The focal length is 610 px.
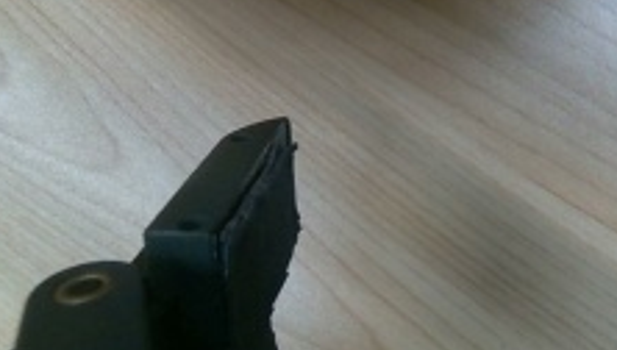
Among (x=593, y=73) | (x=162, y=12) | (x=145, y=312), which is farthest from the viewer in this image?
(x=162, y=12)

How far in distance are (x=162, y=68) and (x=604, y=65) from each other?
10.8 centimetres

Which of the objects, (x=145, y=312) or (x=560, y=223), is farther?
(x=560, y=223)

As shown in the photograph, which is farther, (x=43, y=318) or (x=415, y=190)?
(x=415, y=190)

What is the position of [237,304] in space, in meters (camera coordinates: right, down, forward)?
(-0.008, 0.015, 0.075)

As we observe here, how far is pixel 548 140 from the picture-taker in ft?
0.446

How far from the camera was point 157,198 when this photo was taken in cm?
15.4

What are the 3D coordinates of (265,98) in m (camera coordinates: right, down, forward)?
(-0.010, -0.019, 0.150)

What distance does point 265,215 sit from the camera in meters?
0.086

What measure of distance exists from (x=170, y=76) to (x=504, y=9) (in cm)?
8.3

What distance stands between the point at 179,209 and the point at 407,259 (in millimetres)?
78

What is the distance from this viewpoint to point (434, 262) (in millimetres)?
141

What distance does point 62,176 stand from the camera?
0.159 m

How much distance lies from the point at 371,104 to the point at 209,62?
0.041m

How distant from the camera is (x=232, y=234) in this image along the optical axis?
7.3cm

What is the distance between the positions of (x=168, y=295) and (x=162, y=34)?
9.7 centimetres

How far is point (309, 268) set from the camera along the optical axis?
0.481ft

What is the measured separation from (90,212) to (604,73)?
0.420 feet

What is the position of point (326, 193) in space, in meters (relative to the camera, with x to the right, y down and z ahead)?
(0.005, 0.004, 0.146)

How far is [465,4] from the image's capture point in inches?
5.53

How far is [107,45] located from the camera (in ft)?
0.517

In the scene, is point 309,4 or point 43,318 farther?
point 309,4

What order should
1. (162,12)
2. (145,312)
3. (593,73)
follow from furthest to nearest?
1. (162,12)
2. (593,73)
3. (145,312)
